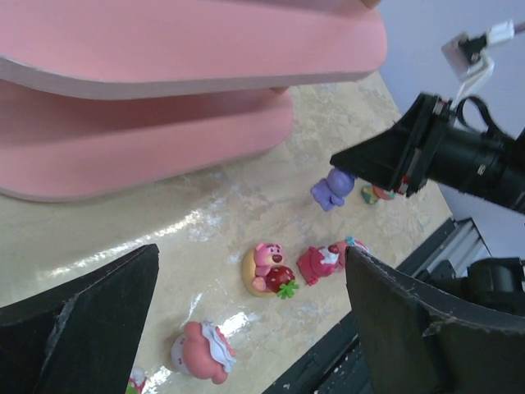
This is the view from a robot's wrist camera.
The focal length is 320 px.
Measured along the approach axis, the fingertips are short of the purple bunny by 7.2 inches.
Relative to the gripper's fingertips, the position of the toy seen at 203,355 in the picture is lower.
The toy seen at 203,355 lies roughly 6.5 inches from the fingertips.
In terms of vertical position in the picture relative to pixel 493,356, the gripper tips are further up.
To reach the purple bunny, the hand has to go right.
